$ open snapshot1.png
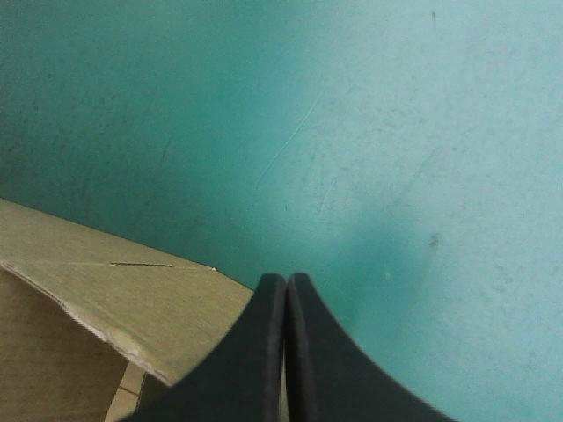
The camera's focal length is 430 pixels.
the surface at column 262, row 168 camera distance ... 29.5 cm.
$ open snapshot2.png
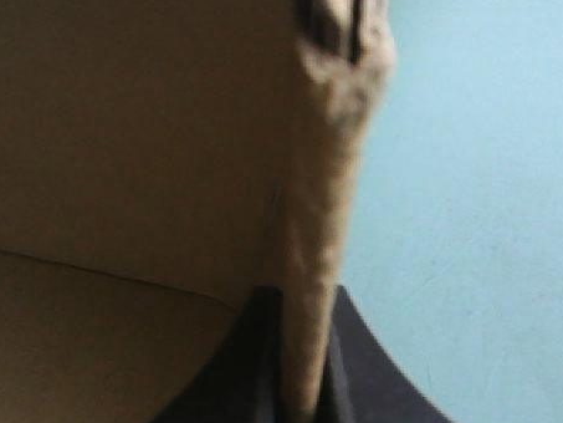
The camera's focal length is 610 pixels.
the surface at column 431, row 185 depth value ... 31.6 cm.
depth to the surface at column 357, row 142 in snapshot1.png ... 28.2 cm.
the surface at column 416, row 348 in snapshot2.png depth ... 26.3 cm.
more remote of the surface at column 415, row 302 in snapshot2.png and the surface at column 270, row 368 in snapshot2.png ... The surface at column 415, row 302 in snapshot2.png.
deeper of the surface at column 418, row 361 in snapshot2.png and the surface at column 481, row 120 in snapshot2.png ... The surface at column 481, row 120 in snapshot2.png.
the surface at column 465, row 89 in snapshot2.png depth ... 36.4 cm.
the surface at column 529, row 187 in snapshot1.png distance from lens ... 25.9 cm.
